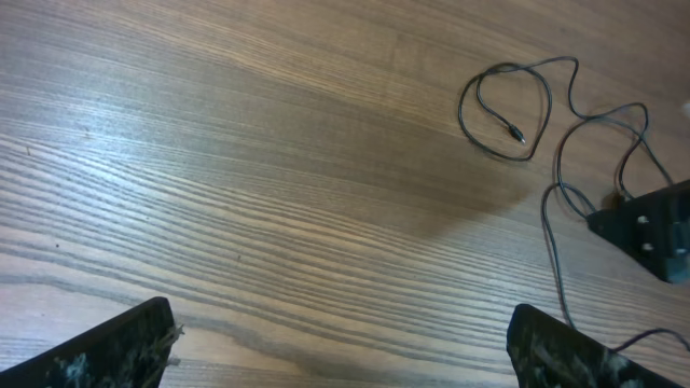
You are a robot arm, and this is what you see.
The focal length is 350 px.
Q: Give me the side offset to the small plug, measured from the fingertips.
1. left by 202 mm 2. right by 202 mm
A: 2
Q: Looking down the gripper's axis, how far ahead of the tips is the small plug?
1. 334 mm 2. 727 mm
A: 1
